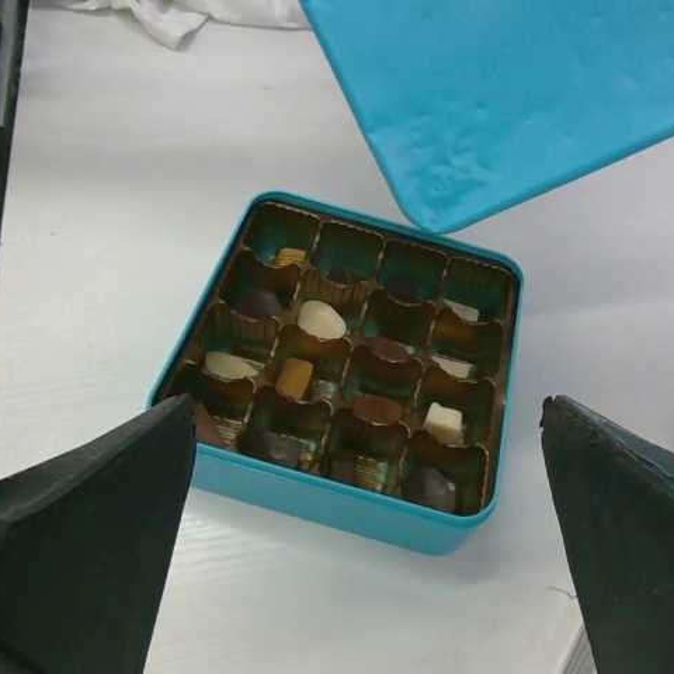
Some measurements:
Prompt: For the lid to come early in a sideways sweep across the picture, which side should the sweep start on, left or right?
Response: Right.

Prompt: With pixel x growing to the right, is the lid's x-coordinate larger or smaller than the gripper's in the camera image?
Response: Larger.

